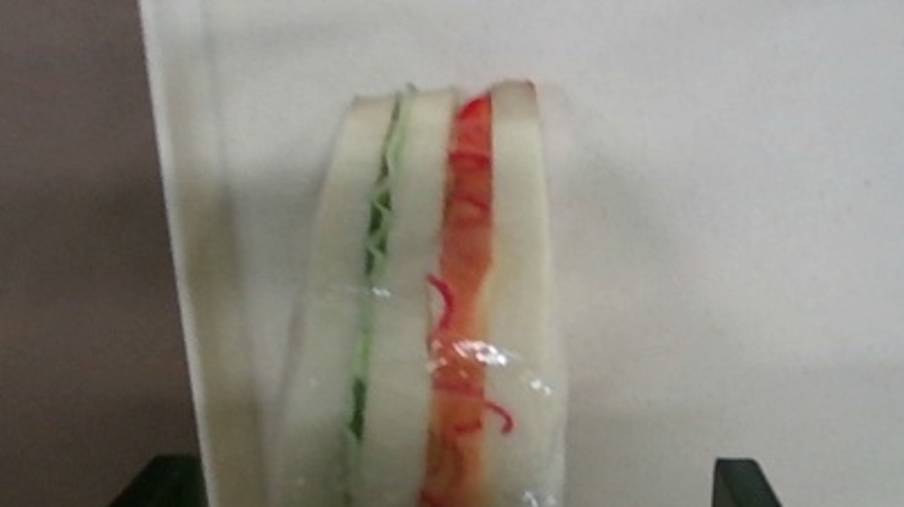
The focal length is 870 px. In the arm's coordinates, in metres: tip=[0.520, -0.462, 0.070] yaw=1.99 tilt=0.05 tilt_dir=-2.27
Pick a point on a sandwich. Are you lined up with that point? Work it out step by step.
Sandwich: at (445, 386)
Where the gripper would land: (464, 472)
Error right in the picture ~ -0.004 m
Error up in the picture ~ 0.016 m
Picture right, in the arm's axes = (cos(yaw), sin(yaw)) = (cos(1.99), sin(1.99)) = (-0.407, 0.913)
Picture up, in the arm's axes = (-sin(yaw), cos(yaw)) = (-0.913, -0.407)
Move = error right * picture right + error up * picture up = -0.004 * (-0.407, 0.913) + 0.016 * (-0.913, -0.407) = (-0.013, -0.010) m
Goal = tip + move = (0.520, -0.462) + (-0.013, -0.010) = (0.507, -0.472) m
Distance to move = sqrt((-0.013)**2 + (-0.010)**2) = 0.016 m
Lined up (within 0.02 m)? 0.016 < 0.02, so yes
